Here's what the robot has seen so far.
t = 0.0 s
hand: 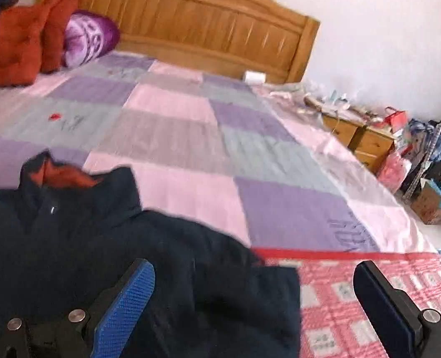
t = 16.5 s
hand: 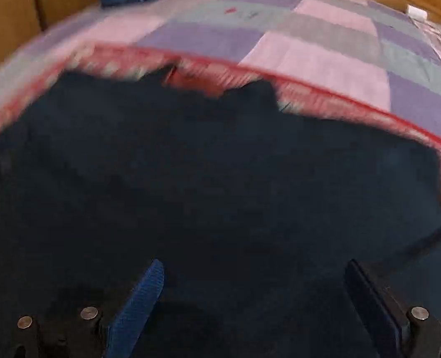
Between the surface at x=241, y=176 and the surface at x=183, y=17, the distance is 66.7 cm.
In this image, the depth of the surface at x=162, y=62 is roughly 47.0 cm.
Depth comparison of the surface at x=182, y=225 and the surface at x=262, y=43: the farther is the surface at x=262, y=43.
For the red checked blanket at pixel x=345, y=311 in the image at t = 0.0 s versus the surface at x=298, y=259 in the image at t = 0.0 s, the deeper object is the surface at x=298, y=259 in the image at t = 0.0 s.
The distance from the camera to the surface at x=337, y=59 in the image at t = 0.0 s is 167.4 cm.
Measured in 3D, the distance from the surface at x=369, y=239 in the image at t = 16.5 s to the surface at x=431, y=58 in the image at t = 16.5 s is 91.7 cm.
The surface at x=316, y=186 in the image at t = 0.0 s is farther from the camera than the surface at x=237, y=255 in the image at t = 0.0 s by 30.9 cm.
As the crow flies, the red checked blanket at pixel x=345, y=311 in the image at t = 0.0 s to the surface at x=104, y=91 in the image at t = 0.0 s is 94.9 cm.
